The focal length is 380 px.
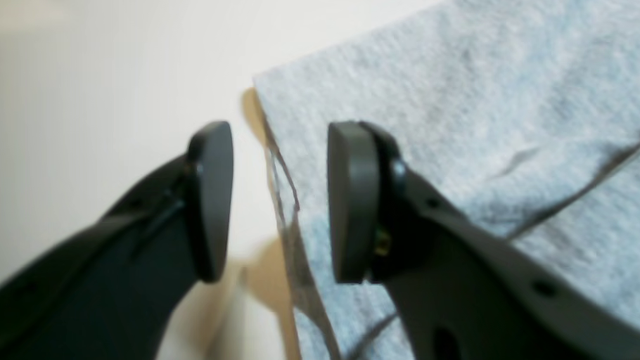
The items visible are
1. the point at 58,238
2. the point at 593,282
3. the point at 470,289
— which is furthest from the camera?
the point at 58,238

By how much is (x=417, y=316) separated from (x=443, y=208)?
25 millimetres

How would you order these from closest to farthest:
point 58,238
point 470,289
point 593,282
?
point 470,289
point 593,282
point 58,238

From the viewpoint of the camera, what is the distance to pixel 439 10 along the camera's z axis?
20.5cm

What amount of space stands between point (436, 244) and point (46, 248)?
27.3 cm

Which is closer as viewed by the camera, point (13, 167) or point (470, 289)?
point (470, 289)

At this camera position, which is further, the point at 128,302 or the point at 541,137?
the point at 541,137

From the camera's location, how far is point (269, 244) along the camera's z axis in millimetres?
203

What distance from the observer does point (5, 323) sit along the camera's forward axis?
48mm

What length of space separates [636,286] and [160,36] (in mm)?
297

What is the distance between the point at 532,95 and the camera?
0.184 meters

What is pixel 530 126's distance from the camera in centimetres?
18.2

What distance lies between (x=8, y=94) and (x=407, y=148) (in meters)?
0.329

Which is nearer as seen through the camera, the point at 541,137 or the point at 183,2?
the point at 541,137

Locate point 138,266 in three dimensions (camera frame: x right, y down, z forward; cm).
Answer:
(-3.5, 1.7, 7.2)

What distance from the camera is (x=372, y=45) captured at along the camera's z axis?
21.1 cm

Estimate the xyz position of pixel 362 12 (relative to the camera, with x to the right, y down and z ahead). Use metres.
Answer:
(0.024, -0.097, 0.220)

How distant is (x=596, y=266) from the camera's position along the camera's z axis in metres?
0.157

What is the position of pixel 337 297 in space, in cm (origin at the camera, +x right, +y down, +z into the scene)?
(0.8, 5.5, 18.1)

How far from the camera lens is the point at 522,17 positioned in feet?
0.624

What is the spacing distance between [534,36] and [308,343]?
180 mm

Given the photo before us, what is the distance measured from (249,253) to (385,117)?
101mm

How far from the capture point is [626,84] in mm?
176
